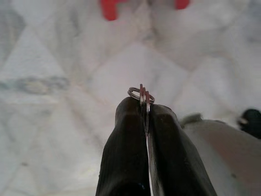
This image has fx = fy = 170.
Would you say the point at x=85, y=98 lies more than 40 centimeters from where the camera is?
yep
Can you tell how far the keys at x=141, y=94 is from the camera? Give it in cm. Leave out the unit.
9.2
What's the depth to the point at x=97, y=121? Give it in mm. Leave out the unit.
675
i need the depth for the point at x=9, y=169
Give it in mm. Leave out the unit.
802
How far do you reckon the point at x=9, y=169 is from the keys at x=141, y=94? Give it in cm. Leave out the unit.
99.3
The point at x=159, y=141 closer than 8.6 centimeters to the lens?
yep
